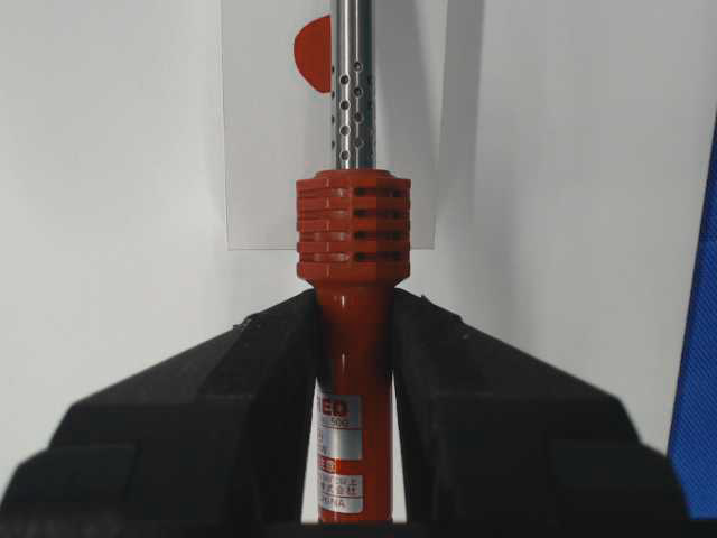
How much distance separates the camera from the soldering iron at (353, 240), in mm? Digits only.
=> 146
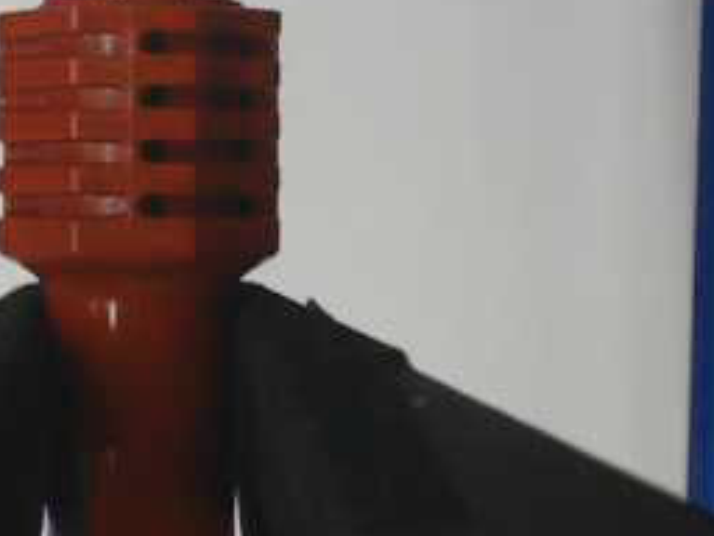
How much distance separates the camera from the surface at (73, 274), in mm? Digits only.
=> 149
